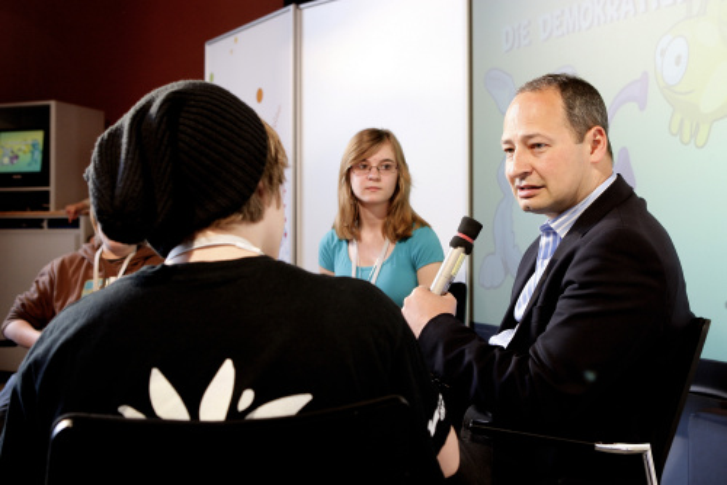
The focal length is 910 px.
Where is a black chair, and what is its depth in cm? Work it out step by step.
Location: (660, 414)
Edges: (495, 443), (689, 385)
Apparent size = sqrt((689 - 495)^2 + (443 - 385)^2) = 202 px
True size ≈ 36.2 cm
Distance from the camera = focal length * true size / apparent size = 910 * 36.2 / 202 = 163.1 cm
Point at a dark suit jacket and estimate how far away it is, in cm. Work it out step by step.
Location: (579, 331)
Edges: (492, 412), (672, 243)
Apparent size = sqrt((672 - 492)^2 + (412 - 243)^2) = 247 px
True size ≈ 44.4 cm
Distance from the camera = focal length * true size / apparent size = 910 * 44.4 / 247 = 163.6 cm
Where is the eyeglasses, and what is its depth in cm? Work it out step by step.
Location: (368, 166)
Edges: (351, 168), (396, 168)
Apparent size = 396 - 351 = 45 px
True size ≈ 14.7 cm
Distance from the camera = focal length * true size / apparent size = 910 * 14.7 / 45 = 297.3 cm
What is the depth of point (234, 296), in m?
1.267
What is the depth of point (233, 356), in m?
1.241
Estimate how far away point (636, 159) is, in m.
2.555
